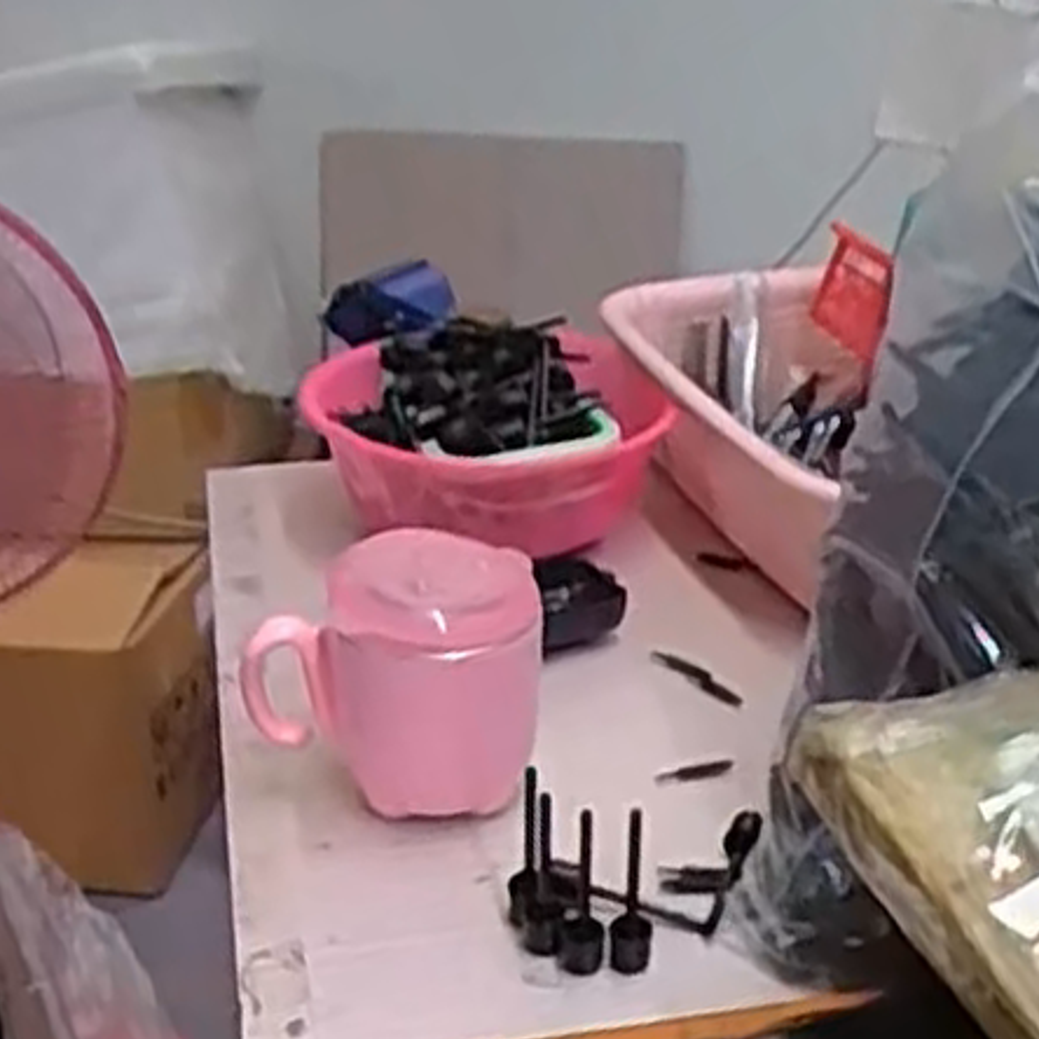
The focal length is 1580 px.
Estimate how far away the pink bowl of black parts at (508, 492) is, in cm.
81.2
